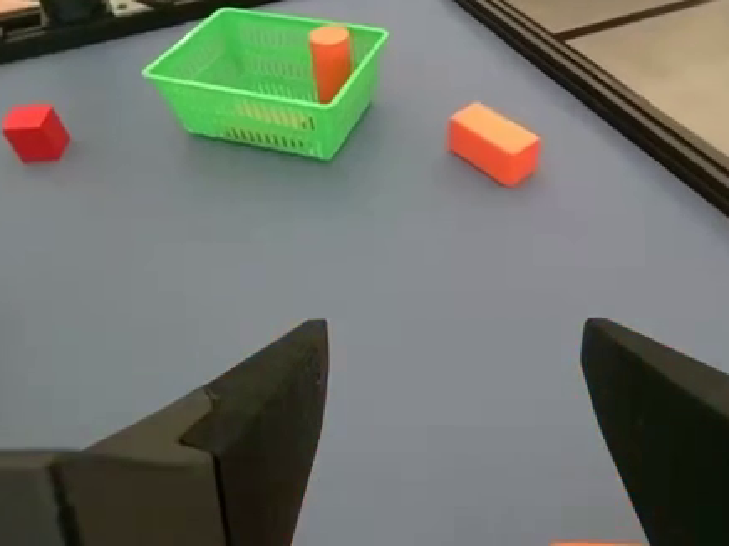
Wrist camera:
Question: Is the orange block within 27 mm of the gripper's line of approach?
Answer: no

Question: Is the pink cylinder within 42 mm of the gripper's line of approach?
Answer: no

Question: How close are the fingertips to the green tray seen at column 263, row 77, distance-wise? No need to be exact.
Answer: That's about 413 mm.

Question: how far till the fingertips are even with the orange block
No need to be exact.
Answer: 265 mm.

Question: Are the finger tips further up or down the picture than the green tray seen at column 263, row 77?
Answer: In the picture, the finger tips appear further down.

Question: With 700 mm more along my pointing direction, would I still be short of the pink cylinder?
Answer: no

